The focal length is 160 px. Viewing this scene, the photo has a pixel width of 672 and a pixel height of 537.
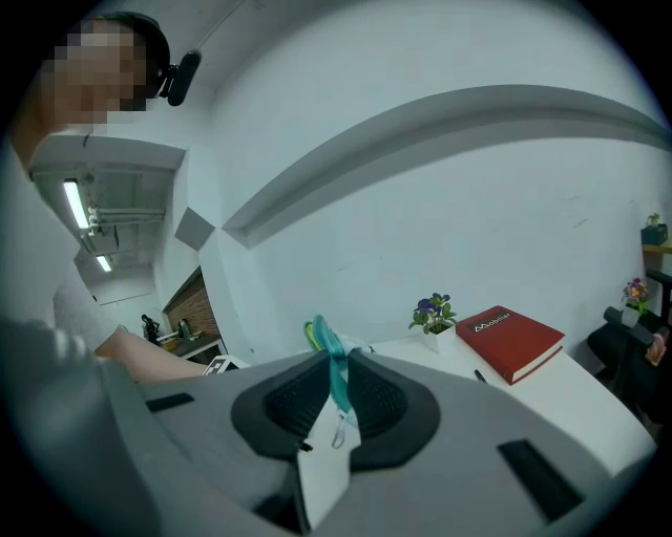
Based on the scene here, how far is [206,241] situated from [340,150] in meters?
0.966

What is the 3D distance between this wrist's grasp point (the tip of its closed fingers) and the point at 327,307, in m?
0.643

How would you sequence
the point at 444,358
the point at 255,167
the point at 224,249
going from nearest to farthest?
the point at 444,358 < the point at 255,167 < the point at 224,249

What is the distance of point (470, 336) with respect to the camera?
0.318 m

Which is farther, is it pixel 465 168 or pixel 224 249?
pixel 224 249

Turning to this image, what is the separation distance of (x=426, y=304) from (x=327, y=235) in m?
0.482

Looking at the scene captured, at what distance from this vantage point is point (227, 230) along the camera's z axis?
82.6cm

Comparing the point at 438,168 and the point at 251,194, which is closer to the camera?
the point at 438,168

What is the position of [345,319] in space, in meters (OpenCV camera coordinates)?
(0.036, 0.219, 0.700)

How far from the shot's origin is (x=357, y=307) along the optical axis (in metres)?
0.668

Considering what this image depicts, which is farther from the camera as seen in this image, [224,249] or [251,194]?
[224,249]

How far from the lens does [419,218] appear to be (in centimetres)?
52.0

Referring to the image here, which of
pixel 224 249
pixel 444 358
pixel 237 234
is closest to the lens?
pixel 444 358

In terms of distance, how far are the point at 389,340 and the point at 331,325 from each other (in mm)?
275

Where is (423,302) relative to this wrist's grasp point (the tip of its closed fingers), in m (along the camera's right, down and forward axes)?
(0.237, 0.032, 0.286)

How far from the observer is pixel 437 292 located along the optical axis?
1.718 feet

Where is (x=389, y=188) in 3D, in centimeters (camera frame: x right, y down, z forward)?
(19.4, -31.5, 54.9)

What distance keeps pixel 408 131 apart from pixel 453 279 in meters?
0.589

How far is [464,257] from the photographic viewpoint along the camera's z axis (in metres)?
0.470

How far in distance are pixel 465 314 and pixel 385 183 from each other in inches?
22.75

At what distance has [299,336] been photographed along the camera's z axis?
844 millimetres

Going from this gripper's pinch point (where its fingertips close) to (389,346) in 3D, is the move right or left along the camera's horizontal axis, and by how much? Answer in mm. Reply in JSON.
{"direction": "right", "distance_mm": 175}

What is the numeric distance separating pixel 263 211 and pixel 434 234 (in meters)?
0.848

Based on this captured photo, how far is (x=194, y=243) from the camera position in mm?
885

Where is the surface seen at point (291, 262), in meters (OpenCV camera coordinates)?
(-0.238, -0.042, 0.793)

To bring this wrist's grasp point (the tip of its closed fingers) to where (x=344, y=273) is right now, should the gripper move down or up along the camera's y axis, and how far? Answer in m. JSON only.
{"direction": "up", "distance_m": 0.043}

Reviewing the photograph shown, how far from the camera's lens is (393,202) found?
0.551 metres
